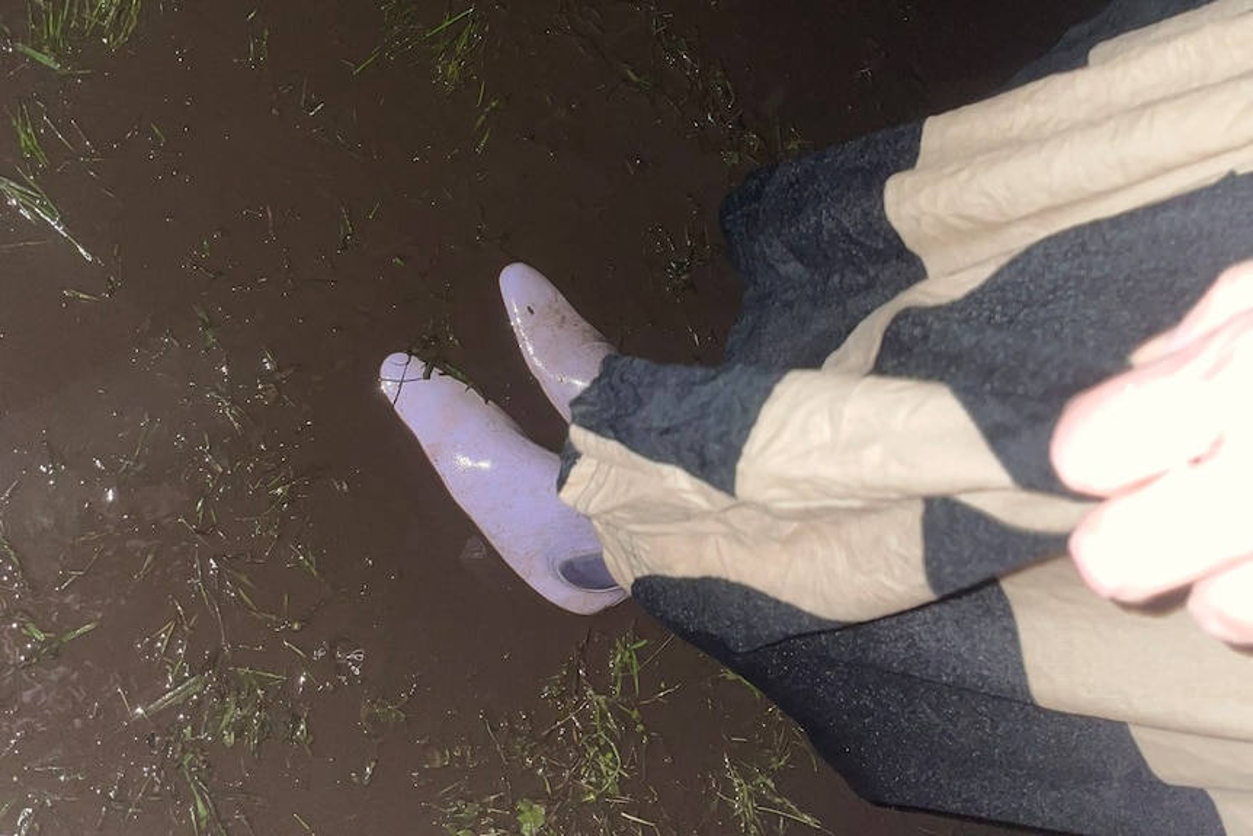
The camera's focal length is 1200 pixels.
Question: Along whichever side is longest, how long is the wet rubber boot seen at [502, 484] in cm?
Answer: 26.0 cm

